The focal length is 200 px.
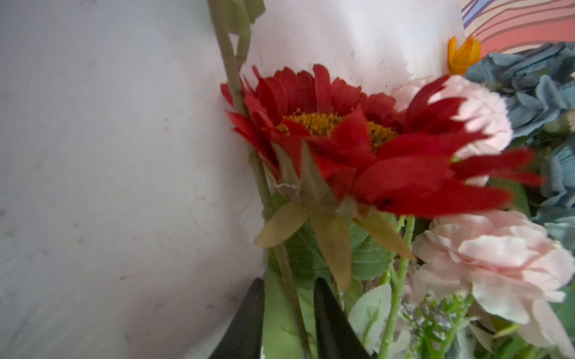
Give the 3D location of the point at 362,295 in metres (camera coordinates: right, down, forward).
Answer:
(0.038, 0.058, 0.105)

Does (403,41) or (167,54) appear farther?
(403,41)

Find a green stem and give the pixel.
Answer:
(231, 71)

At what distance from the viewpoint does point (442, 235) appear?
117 millimetres

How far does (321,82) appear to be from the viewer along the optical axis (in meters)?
0.087

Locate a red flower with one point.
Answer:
(358, 148)

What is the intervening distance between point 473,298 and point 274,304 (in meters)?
0.109

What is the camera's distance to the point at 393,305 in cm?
11.0

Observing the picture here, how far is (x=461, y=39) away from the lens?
0.264 meters

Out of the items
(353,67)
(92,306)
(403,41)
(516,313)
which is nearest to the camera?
(92,306)

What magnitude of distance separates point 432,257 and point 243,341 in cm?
11.8

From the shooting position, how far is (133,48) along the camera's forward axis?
0.068 meters

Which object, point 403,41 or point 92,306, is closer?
point 92,306

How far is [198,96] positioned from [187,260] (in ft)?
0.202

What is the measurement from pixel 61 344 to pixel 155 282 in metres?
0.026

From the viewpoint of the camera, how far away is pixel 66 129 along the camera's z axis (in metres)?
0.060

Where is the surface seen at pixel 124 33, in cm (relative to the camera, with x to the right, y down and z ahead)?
(-5.5, -4.4, 6.7)

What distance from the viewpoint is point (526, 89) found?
163 mm

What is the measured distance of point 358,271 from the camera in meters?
0.103
